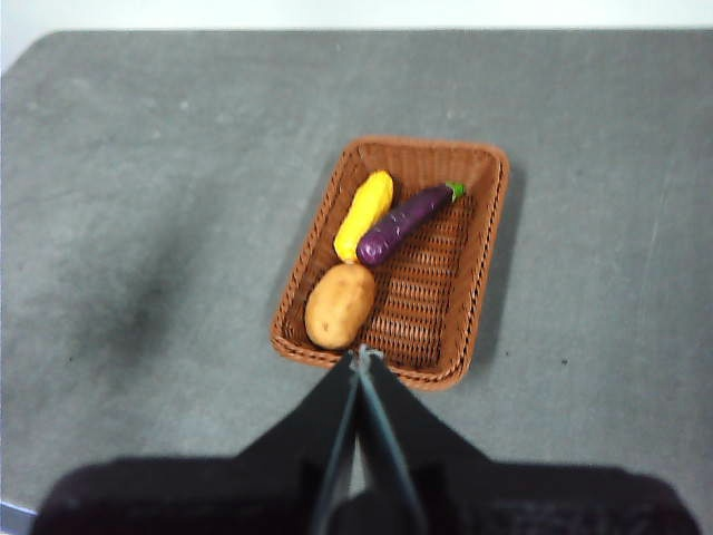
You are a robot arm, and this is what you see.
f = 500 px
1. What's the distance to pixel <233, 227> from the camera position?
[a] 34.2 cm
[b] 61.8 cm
[b]
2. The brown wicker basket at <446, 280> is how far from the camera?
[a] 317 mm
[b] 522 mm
[b]
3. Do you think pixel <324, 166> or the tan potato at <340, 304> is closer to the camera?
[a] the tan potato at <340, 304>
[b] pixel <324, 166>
[a]
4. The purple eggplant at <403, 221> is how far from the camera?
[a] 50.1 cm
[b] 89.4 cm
[a]
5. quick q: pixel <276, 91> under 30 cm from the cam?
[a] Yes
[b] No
[b]
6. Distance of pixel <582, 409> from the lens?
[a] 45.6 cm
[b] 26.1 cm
[a]
